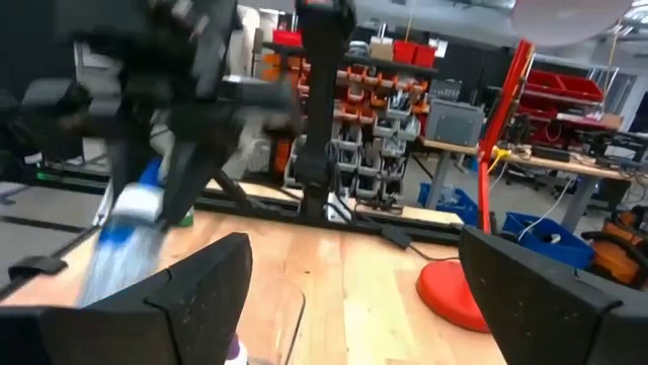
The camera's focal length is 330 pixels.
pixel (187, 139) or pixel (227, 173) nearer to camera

Pixel (187, 139)

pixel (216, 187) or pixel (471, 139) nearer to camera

Pixel (216, 187)

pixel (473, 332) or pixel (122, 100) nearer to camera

Pixel (122, 100)

